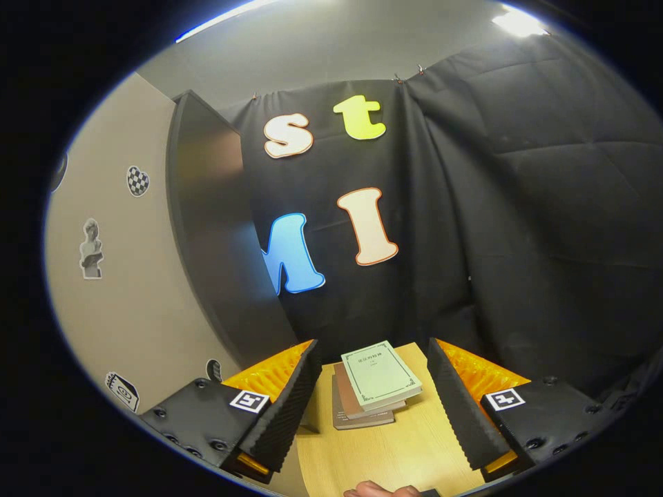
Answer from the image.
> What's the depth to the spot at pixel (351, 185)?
11.3 inches
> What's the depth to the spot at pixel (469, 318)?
12.0 inches
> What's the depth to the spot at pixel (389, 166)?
11.3 inches
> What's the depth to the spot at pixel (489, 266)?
10.8 inches
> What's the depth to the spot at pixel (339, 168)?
11.2 inches
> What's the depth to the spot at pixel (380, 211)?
11.5 inches
